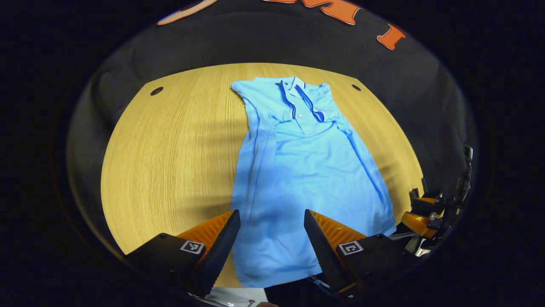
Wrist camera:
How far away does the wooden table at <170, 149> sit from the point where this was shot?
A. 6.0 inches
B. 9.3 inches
B. 9.3 inches
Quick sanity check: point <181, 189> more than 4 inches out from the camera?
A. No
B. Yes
B. Yes
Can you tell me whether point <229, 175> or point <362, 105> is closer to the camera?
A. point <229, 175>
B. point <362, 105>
A. point <229, 175>
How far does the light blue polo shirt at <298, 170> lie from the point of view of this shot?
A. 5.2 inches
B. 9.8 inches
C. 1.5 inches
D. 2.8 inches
B. 9.8 inches
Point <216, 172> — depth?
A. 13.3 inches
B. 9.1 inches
B. 9.1 inches
